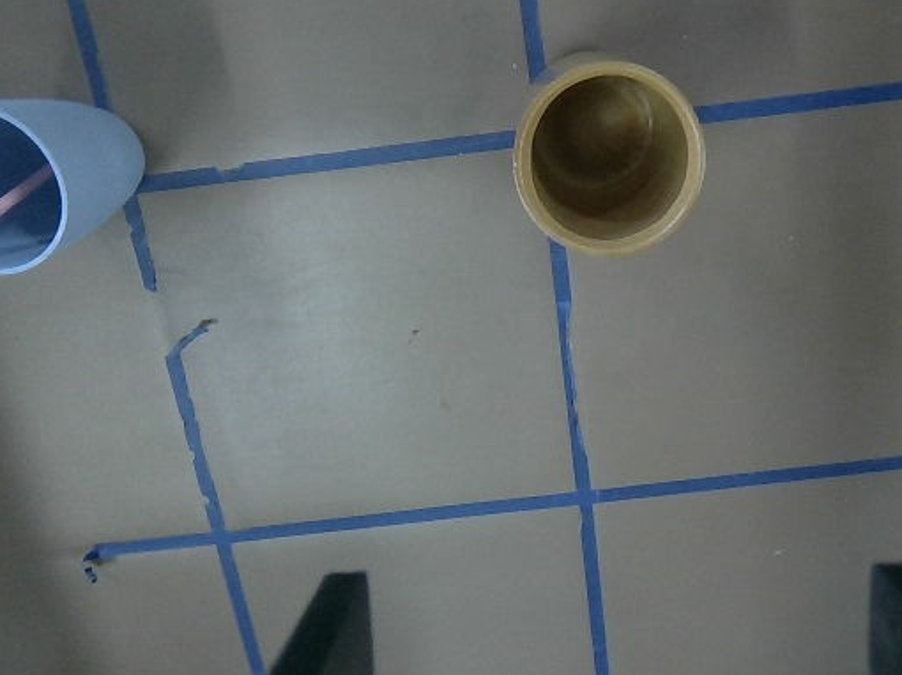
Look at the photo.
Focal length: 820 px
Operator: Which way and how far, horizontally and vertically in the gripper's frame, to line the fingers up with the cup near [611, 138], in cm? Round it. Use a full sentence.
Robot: In the tool frame, pointing the fingers straight at the cup near [611, 138] calls for a shift of 2 centimetres to the right and 12 centimetres up.
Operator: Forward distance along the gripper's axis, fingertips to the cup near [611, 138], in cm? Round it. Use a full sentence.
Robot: The remaining forward travel before the fingers are even with the cup near [611, 138] is 31 centimetres.
